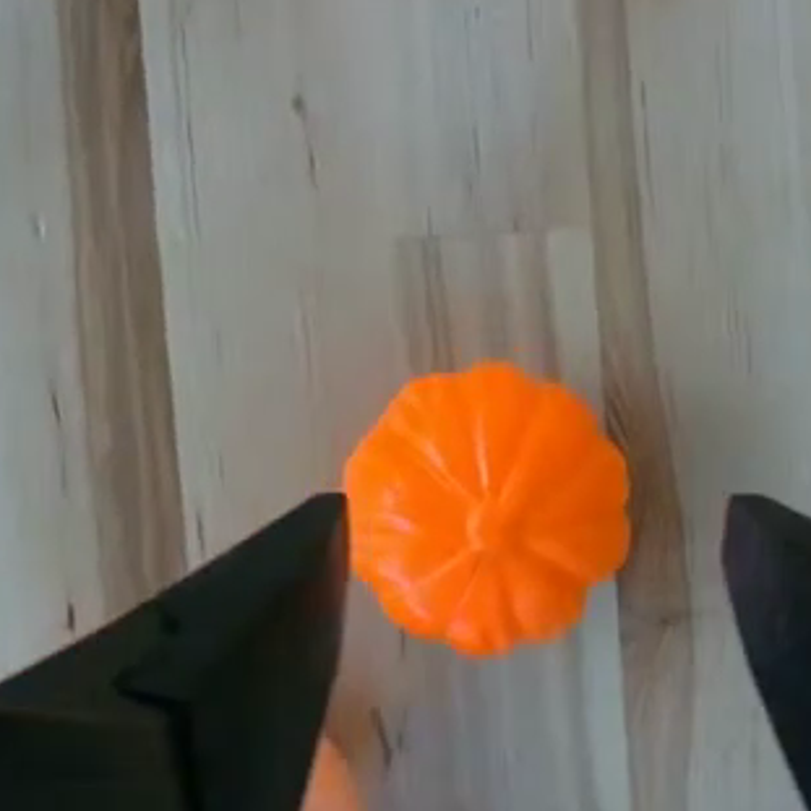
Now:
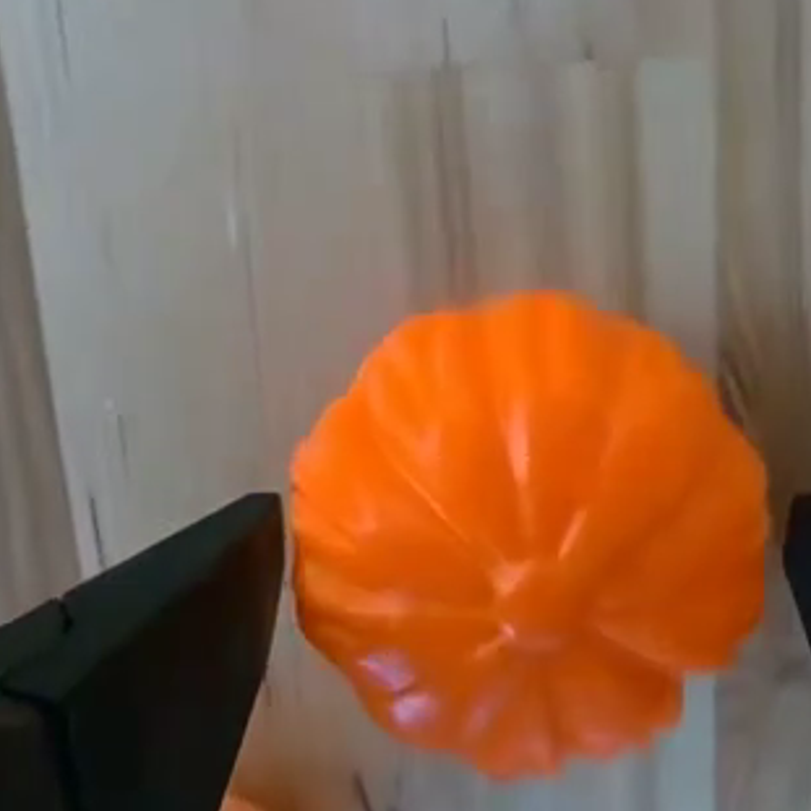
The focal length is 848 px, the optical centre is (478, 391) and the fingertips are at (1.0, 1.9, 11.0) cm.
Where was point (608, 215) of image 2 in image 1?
[532, 318]
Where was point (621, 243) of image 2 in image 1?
[541, 336]
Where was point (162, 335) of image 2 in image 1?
[251, 397]
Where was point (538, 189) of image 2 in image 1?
[488, 304]
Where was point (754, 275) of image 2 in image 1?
[624, 353]
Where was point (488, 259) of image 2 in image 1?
[459, 345]
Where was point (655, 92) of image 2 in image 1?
[557, 248]
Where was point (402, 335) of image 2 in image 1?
[412, 387]
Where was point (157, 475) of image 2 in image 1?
[244, 490]
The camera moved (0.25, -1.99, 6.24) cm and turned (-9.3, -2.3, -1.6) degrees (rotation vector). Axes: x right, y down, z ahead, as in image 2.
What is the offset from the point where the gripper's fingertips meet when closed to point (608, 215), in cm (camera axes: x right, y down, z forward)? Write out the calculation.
In image 1: (532, 318)
Lens distortion: small
Without the rotation = (532, 318) rotated by (9.3, 2.3, 1.6) degrees = (572, 178)
Shift in y = 178 - 215 = -37 px
Pixels from centre = 178 - 391 = -213 px
Depth = (focal length × move down - pixels from centre × move ahead) / shift = (848 × (-1.99) - (-213) × 6.24) / (-37) = (-1687.52 - (-1329.12)) / (-37) = -358.4 / (-37) = 9.7 cm
Right of the camera = (x - centre x) × depth / focal length = (608 - 478) × 9.7 / 848 = 1.5 cm
Down from the camera = (y - centre y) × depth / focal length = (215 - 391) × 9.7 / 848 = -2.0 cm
Offset = (right, down, depth) - fingertips = (1.5, -2.0, 9.7) - (1.0, 1.9, 11.0) = (0.5, -3.9, -1.3) cm
If I closed now, would that point be between the fingertips? no
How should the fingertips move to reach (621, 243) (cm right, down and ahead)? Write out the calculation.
In image 1: (541, 336)
Lens distortion: small
Without the rotation = (541, 336) rotated by (9.3, 2.3, 1.6) degrees = (581, 197)
Shift in y = 197 - 243 = -46 px
Pixels from centre = 197 - 391 = -194 px
Depth = (focal length × move down - pixels from centre × move ahead) / shift = (848 × (-1.99) - (-194) × 6.24) / (-46) = (-1687.52 - (-1210.56)) / (-46) = -476.96 / (-46) = 10.4 cm
Right of the camera = (x - centre x) × depth / focal length = (621 - 478) × 10.4 / 848 = 1.8 cm
Down from the camera = (y - centre y) × depth / focal length = (243 - 391) × 10.4 / 848 = -1.8 cm
Offset = (right, down, depth) - fingertips = (1.8, -1.8, 10.4) - (1.0, 1.9, 11.0) = (0.8, -3.7, -0.6) cm
If I closed now, would that point be between the fingertips? no
